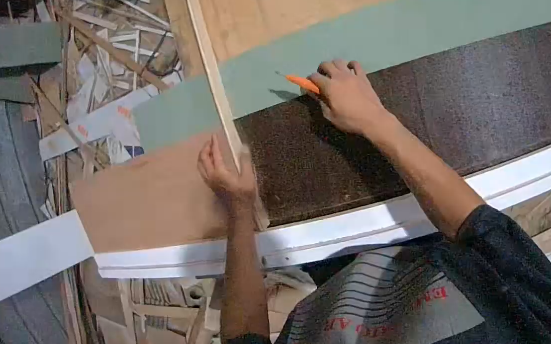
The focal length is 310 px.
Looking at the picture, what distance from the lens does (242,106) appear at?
567 millimetres

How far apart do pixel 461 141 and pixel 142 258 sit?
0.737 meters

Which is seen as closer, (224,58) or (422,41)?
(422,41)

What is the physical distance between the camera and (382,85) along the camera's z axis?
1.562 feet

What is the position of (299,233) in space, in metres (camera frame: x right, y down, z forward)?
(0.042, 0.113, 0.551)

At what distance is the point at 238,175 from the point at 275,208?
0.116 m

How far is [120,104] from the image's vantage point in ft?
5.072

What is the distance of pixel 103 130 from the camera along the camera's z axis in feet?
5.303

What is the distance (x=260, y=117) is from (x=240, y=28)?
183 mm

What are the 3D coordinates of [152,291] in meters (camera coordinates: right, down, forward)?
(-0.794, 0.787, 1.757)

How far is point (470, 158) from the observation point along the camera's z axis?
1.528 ft

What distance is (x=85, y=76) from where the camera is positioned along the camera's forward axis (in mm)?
1579

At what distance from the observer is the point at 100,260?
750 mm

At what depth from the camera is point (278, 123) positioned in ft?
1.826

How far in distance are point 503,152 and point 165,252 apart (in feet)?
2.413

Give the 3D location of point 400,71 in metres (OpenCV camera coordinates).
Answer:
(0.209, -0.165, 0.463)

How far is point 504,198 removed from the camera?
1.380ft

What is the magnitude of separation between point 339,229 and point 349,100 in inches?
9.26

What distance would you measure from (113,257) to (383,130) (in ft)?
2.361
